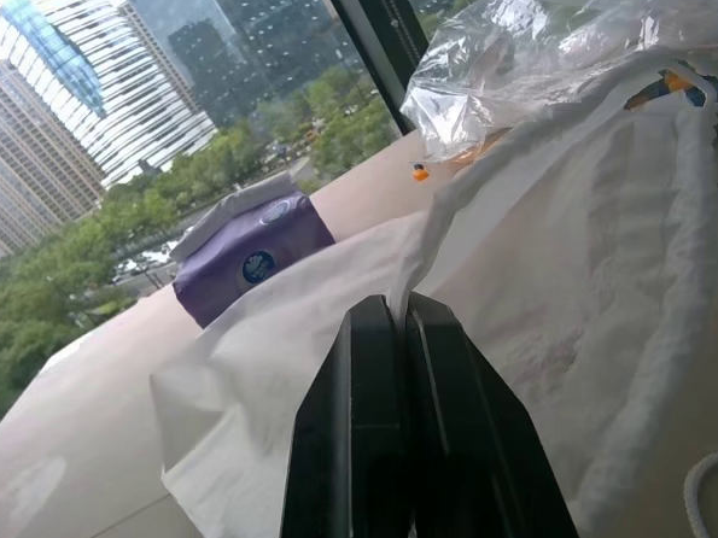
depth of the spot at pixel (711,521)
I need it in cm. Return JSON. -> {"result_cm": 10.9}
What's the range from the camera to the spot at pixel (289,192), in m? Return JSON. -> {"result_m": 0.371}
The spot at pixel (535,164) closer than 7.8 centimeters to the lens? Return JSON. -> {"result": false}
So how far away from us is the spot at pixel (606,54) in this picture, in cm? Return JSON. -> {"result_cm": 26.4}
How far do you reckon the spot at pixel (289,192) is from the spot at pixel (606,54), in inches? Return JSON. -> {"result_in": 8.9}
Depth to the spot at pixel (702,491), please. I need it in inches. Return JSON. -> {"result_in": 4.2}
